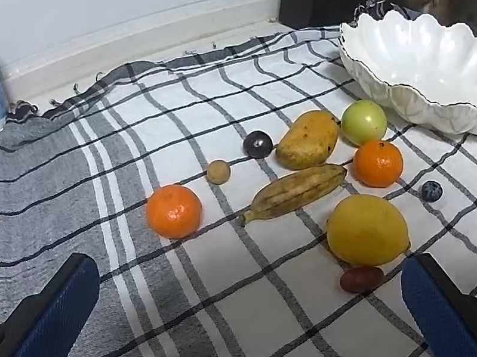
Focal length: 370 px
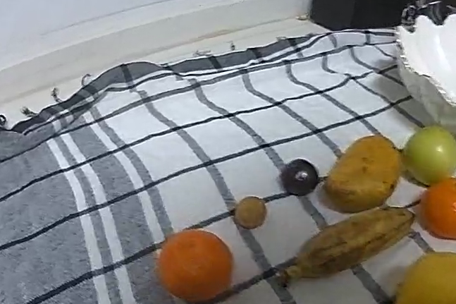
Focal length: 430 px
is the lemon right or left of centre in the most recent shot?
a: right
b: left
a
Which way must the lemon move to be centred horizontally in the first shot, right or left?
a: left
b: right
a
